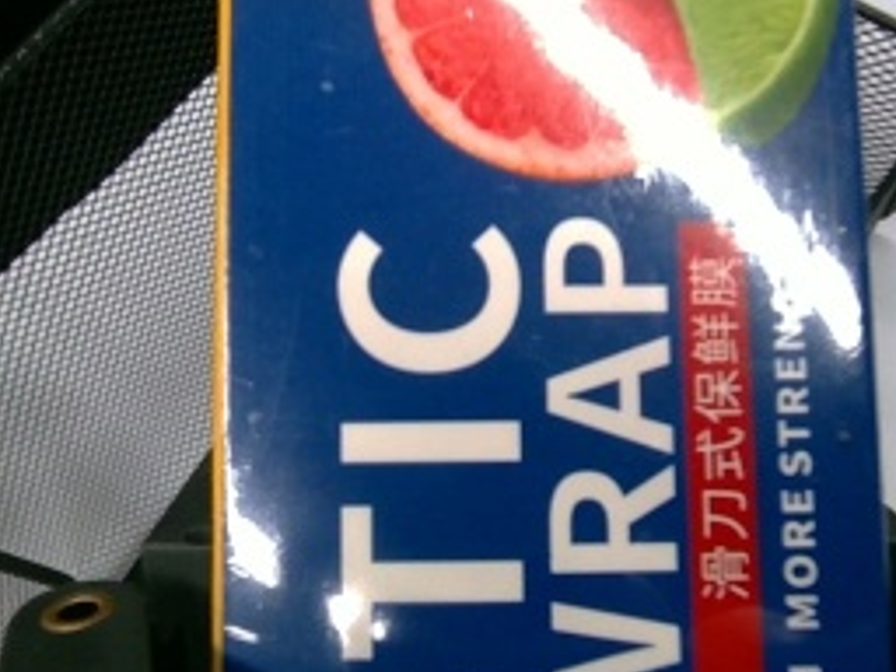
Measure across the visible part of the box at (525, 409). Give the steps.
True size ~ 5.9 cm
Edge pixels: (215, 409), (876, 409)
Size in the image = 876 - 215 = 661 px
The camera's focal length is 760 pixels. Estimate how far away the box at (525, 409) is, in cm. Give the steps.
Distance from the camera = focal length * true size / size in the image = 760 * 5.9 / 661 = 6.8 cm
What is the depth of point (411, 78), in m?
0.07
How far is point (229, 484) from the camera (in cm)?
6.9
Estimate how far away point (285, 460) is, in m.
0.07
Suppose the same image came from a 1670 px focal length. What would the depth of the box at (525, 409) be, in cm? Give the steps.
Distance from the camera = focal length * true size / size in the image = 1670 * 5.9 / 661 = 14.9 cm
